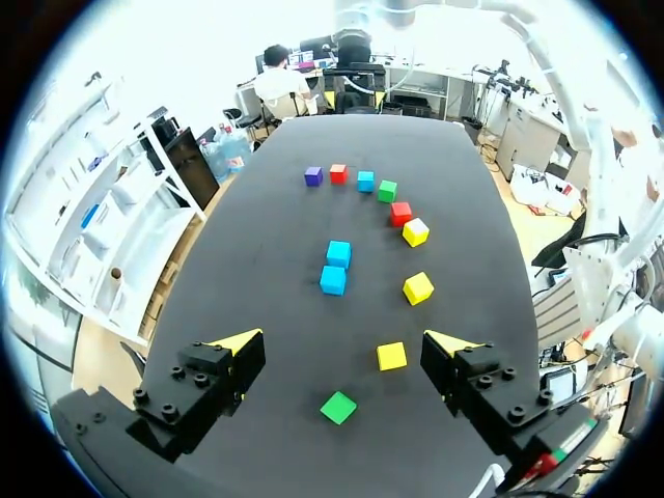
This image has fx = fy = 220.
closer one (pixel (454, 341), pixel (281, 79)):
pixel (454, 341)
depth at pixel (402, 141) (inches):
21.8
camera-to-pixel (523, 206) distance (inches):
54.0
pixel (293, 131) z distance from camera (inches):
26.1
